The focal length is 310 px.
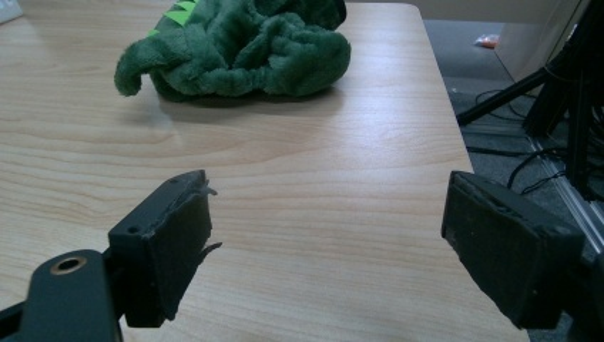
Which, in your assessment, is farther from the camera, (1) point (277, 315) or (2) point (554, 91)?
(2) point (554, 91)

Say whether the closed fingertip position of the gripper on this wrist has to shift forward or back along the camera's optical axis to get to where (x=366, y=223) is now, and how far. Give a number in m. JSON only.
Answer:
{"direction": "forward", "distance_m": 0.046}

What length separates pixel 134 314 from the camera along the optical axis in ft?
0.223

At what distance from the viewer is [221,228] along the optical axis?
159 mm

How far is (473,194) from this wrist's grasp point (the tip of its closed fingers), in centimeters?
4.8

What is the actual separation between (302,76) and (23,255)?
0.197 m

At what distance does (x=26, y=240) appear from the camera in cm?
15.7

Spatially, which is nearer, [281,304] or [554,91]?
[281,304]

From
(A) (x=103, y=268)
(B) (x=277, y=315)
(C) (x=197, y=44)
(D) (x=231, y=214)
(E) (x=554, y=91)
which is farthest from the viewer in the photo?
(E) (x=554, y=91)

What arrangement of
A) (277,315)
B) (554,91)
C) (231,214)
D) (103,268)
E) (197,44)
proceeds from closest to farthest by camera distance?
(103,268)
(277,315)
(231,214)
(197,44)
(554,91)

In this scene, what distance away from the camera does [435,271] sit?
138 millimetres

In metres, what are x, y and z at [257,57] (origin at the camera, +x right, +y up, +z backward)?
(-0.033, 0.085, -0.232)

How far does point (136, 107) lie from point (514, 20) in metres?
1.628

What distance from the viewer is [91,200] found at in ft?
0.579

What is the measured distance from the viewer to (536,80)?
1154 mm

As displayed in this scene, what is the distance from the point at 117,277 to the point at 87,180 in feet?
0.517

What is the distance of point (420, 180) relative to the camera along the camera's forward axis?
18.0 cm

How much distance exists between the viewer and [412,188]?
176mm

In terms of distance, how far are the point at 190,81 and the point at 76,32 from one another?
0.295 metres

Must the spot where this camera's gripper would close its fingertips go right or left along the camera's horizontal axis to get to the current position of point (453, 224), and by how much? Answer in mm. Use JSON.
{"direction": "right", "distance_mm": 36}

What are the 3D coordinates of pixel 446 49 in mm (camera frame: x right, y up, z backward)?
(907, 760, -1925)

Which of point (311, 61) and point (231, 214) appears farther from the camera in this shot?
point (311, 61)

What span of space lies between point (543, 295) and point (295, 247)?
10.1cm

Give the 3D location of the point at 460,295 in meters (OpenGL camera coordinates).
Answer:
(0.067, -0.053, -0.129)

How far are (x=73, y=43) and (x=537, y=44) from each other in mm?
1782

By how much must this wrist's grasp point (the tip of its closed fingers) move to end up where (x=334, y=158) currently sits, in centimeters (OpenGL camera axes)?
(1.2, 1.4, -8.4)

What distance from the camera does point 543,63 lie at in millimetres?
1365
